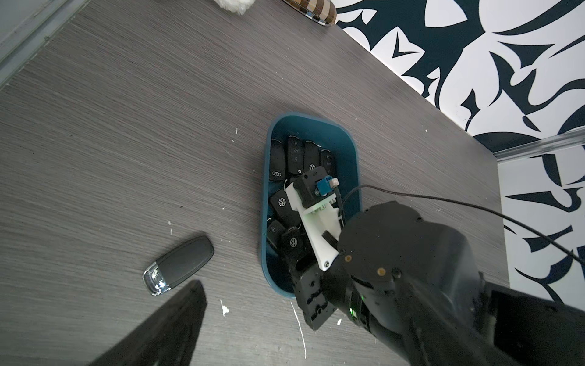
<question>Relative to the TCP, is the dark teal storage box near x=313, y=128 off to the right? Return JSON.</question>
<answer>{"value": true}</answer>
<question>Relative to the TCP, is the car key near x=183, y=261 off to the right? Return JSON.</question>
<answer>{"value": false}</answer>
